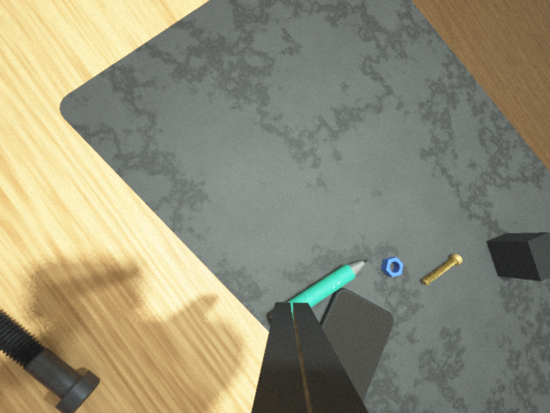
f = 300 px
Input: depth of the nut seen at column 396, row 268
Tell me briefly.
Output: Around 33.9 centimetres.
Input: Please report the distance between the lens and the bolt seen at column 46, row 366. Answer in a sentence.
Output: Its depth is about 23.7 centimetres.
Input: So how far away from us is the marker seen at column 327, row 285 in this picture? Answer in a sentence.
Output: It's about 30.6 centimetres away.
Input: i need the depth for the phone seen at column 357, row 335
Tell me briefly.
Output: Somewhere near 31.6 centimetres.
Input: Is the spot at pixel column 210, row 180 in front of the spot at pixel column 393, row 47, as seen from the camera? Write 1 for yes and 0 for no.
Output: 1
